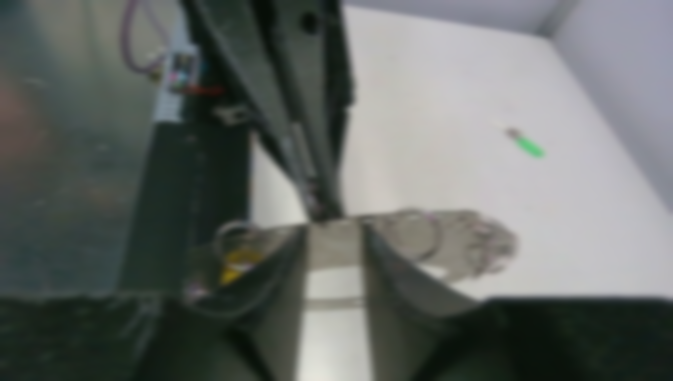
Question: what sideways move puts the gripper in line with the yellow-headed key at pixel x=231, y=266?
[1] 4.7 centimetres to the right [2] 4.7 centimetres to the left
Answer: 2

